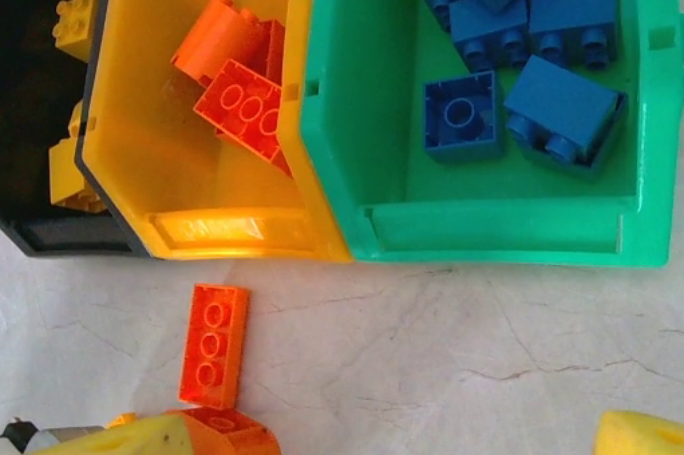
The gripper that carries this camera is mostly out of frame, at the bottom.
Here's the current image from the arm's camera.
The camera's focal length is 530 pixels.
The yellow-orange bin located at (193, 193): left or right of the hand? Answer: Left.
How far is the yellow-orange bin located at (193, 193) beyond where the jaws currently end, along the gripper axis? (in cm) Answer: 20.4 cm.
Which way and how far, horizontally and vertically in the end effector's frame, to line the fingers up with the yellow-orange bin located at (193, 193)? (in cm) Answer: 10.7 cm to the left; 3.1 cm down.
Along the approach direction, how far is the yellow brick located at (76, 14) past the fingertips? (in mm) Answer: 296 mm.
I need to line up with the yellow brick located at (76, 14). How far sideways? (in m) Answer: 0.199 m to the left.
